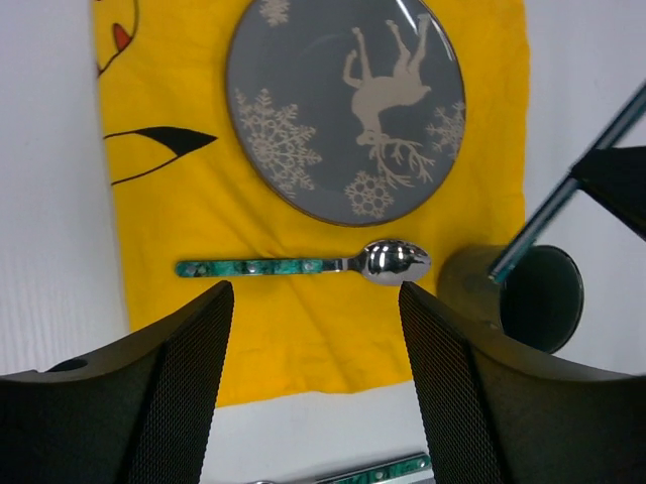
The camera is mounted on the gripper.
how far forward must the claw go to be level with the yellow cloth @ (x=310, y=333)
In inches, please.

About 2.9 in, forward only.

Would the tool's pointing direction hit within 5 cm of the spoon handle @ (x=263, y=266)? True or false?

false

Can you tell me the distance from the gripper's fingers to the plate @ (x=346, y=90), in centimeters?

About 23.9 cm straight-line.

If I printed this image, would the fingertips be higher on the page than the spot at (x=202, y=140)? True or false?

False.

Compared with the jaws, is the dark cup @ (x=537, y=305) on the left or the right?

My answer: right.

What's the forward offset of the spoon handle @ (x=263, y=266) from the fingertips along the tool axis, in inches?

Roughly 4.2 in ahead of the tips.

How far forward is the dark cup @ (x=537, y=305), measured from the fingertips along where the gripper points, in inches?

I'd say 4.1 in.

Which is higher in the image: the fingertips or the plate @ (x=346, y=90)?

In the image, the plate @ (x=346, y=90) appears higher than the fingertips.

